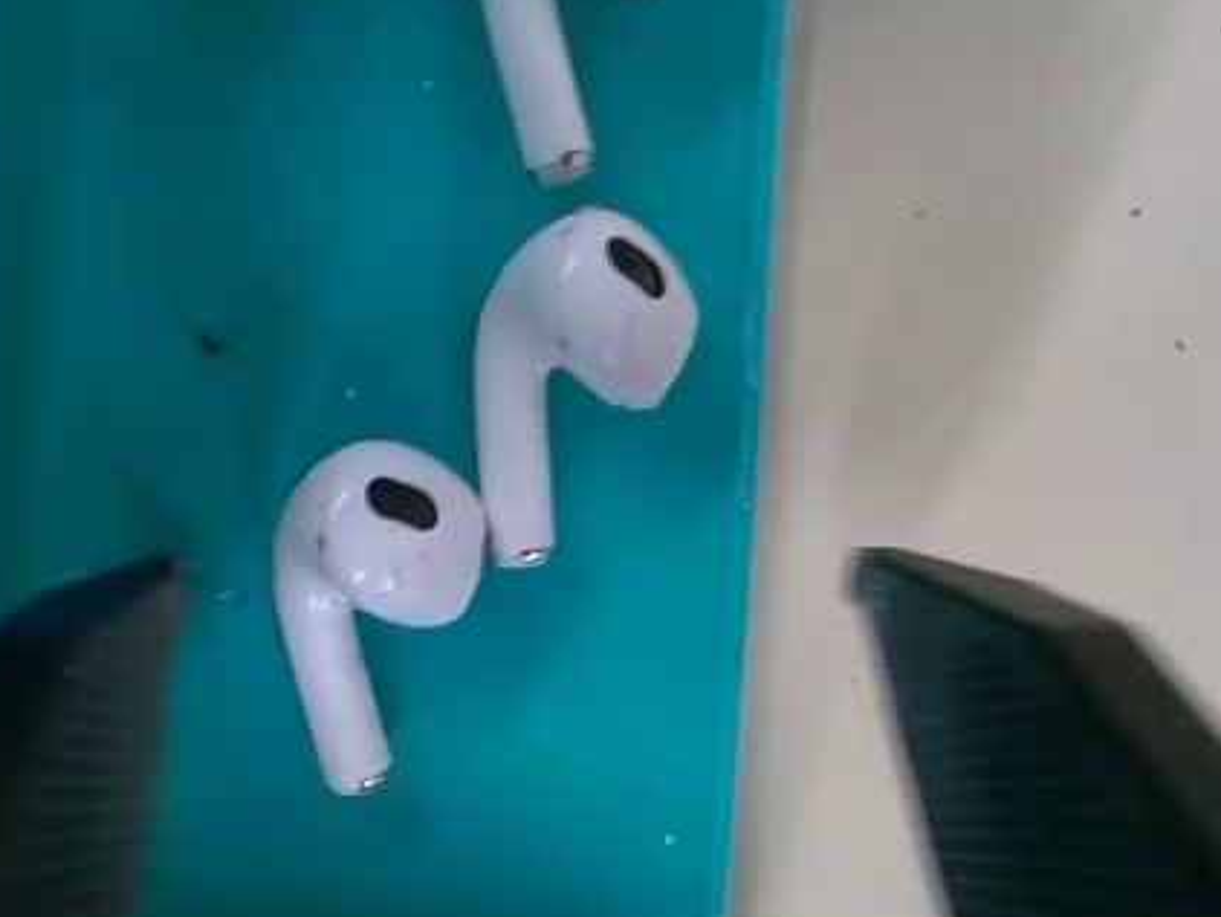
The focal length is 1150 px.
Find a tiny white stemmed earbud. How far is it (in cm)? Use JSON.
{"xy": [380, 539], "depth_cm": 10.3}
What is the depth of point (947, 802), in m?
0.09
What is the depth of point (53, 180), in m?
0.11
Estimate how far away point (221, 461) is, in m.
0.11
